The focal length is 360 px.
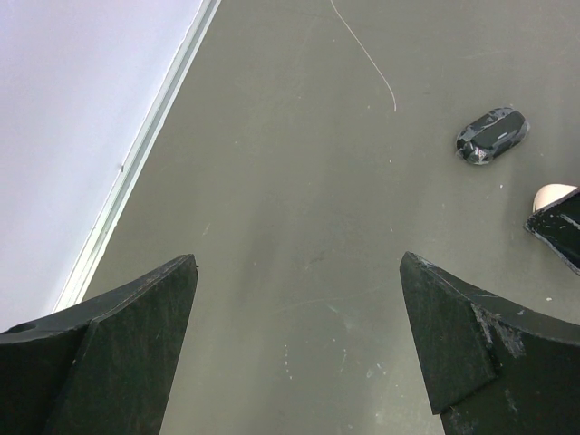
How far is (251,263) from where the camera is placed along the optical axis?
334 mm

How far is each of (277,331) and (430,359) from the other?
8.51 inches

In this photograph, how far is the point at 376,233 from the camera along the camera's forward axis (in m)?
0.331

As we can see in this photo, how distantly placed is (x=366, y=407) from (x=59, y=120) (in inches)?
14.57

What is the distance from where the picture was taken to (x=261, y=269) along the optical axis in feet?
1.089

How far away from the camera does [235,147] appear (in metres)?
0.369

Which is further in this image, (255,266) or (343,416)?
(255,266)

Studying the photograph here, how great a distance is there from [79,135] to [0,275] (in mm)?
146

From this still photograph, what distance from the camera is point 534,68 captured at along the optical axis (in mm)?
362

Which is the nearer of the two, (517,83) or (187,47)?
(517,83)

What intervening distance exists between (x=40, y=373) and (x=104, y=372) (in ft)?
0.072

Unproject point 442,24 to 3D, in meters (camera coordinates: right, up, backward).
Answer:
(0.163, 0.214, -0.387)

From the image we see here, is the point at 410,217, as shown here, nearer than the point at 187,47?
Yes

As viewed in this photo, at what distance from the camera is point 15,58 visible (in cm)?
26.9

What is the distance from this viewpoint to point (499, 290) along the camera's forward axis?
1.008ft

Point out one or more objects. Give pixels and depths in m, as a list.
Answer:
- black case [492, 134]: 0.320 m

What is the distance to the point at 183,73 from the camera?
40.0 centimetres

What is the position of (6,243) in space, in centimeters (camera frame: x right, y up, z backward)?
(-25.3, -2.2, -30.8)
